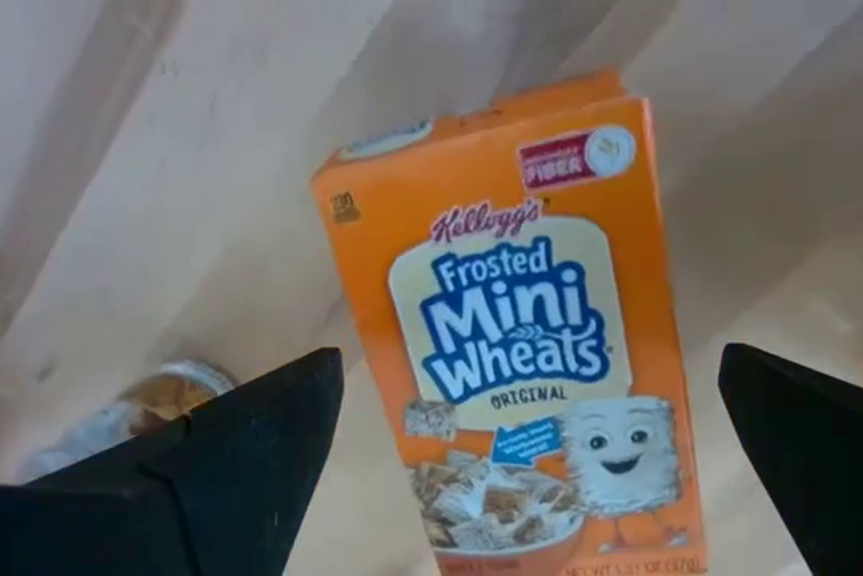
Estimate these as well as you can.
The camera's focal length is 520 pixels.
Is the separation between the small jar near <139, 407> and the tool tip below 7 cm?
No

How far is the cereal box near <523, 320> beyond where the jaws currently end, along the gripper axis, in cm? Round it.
1 cm

